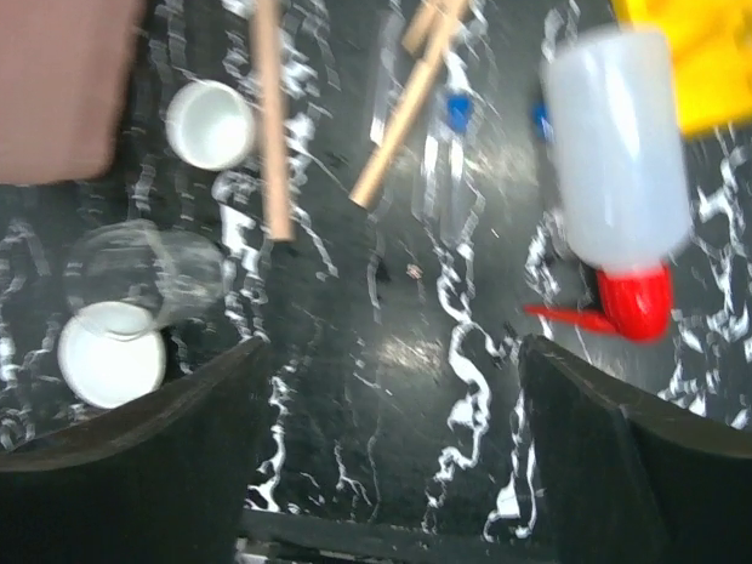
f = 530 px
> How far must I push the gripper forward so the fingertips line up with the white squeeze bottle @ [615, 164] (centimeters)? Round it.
11 centimeters.
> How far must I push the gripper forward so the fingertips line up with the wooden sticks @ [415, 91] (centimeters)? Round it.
18 centimeters.
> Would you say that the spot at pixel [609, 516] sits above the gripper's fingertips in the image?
No.
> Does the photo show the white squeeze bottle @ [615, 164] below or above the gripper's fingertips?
Above.
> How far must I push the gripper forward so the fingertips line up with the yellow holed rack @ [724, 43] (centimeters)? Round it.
18 centimeters.
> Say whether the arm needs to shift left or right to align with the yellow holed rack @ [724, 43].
Right.
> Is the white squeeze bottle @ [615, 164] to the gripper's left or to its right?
Right.
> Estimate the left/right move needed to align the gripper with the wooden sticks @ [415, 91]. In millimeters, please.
17 millimeters to the right.
